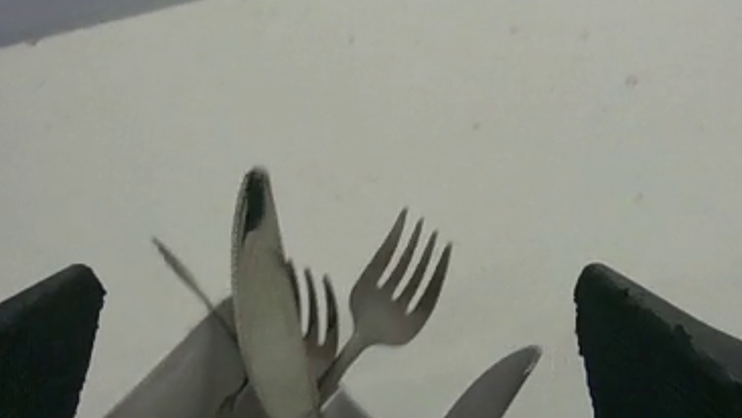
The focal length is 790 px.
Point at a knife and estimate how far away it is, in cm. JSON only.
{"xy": [266, 315], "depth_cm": 23.8}
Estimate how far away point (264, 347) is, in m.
0.241
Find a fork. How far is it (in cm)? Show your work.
Location: (388, 315)
Edge pixels: (352, 295), (413, 335)
Size in pixels = sqrt((413 - 352)**2 + (335 - 295)**2) = 73 px
True size ~ 2.4 cm
Distance from the camera = focal length * true size / size in pixels = 790 * 2.4 / 73 = 26.0 cm
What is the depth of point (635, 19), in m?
0.504
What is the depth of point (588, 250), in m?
0.418
